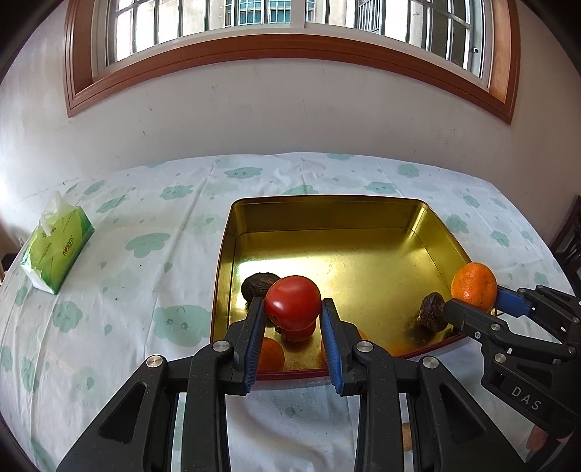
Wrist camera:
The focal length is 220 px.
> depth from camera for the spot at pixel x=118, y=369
Seen from the camera, the spot at pixel x=118, y=369 lies at a depth of 13 cm.
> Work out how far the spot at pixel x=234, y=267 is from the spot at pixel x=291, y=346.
The segment joining the spot at pixel x=234, y=267 and the spot at pixel x=291, y=346 has a length of 10 cm.
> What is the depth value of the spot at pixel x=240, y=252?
The spot at pixel x=240, y=252 lies at roughly 24 cm from the camera.
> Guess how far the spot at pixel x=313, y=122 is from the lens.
The camera is separated from the spot at pixel x=313, y=122 by 51 cm.
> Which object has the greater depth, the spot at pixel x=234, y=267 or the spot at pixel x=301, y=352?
When the spot at pixel x=234, y=267 and the spot at pixel x=301, y=352 are compared by camera distance, the farther is the spot at pixel x=234, y=267.
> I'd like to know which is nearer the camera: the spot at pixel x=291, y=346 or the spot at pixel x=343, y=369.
Comparing the spot at pixel x=291, y=346 and the spot at pixel x=343, y=369, the smaller distance from the camera belongs to the spot at pixel x=343, y=369.
